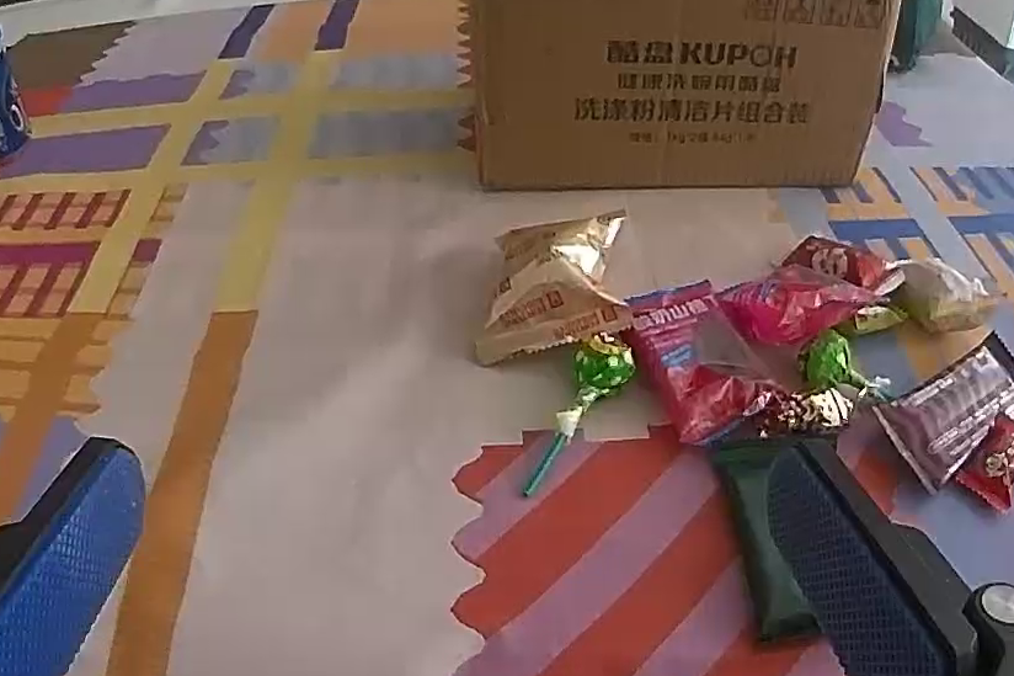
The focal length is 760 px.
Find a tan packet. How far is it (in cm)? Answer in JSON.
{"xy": [549, 301], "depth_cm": 31.3}
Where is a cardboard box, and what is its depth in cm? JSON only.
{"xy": [658, 33], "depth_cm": 35.5}
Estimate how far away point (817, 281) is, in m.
0.295
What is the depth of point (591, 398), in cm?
28.8
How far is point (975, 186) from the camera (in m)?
0.404
